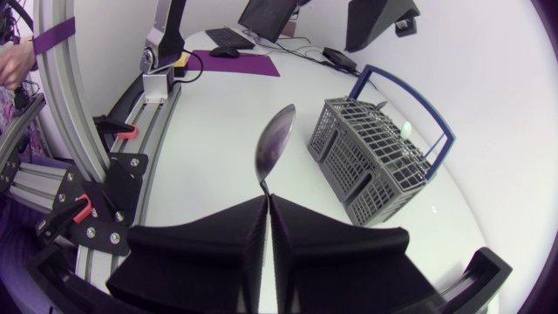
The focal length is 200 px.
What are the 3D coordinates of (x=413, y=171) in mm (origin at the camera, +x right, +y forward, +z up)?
(214, 240, -36)

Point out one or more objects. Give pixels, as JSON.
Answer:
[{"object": "spoon", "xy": [273, 143]}]

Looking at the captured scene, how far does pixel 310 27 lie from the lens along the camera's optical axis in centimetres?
164.6

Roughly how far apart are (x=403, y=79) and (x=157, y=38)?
951 mm

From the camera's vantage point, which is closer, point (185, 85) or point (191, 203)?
point (191, 203)

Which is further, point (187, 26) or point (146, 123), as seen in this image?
point (187, 26)

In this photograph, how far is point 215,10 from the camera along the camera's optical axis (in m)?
2.081

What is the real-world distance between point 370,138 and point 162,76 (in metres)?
0.412

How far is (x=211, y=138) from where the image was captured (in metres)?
0.386

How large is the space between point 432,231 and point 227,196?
45.2 centimetres

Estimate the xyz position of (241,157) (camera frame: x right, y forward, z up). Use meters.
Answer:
(-0.056, 0.366, -0.019)

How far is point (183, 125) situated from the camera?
39.5cm

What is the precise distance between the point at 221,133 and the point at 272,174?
0.141 metres

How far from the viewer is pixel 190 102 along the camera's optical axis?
464 millimetres

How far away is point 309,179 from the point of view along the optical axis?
1.186 ft

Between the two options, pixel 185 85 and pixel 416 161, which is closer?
pixel 416 161

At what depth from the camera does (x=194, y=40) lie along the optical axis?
898 millimetres

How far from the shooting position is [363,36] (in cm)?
8.6
